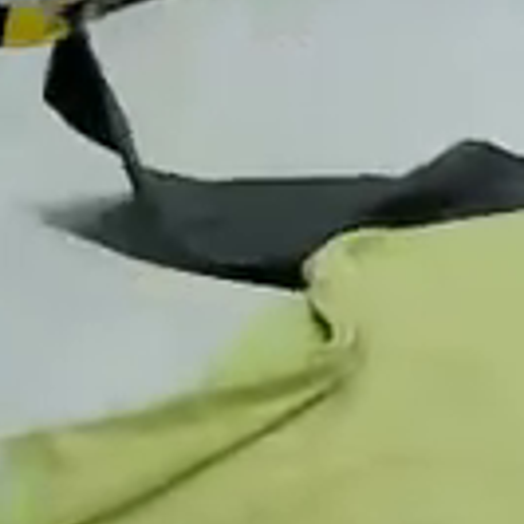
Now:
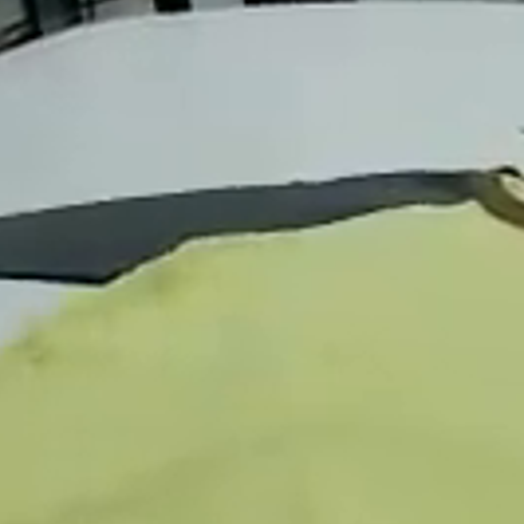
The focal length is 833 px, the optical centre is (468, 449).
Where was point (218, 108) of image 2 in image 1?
[343, 85]
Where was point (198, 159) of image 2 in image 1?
[323, 139]
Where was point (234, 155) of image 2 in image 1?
[361, 137]
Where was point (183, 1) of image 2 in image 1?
out of view
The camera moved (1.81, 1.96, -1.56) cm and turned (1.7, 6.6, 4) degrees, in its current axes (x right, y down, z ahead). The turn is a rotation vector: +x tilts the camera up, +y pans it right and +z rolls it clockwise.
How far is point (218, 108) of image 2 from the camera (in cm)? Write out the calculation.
In image 1: (343, 85)
Lens distortion: too large to triangulate
Depth ≈ 74.1 cm
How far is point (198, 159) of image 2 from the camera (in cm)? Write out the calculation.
In image 1: (323, 139)
Lens distortion: too large to triangulate
Depth ≈ 60.5 cm
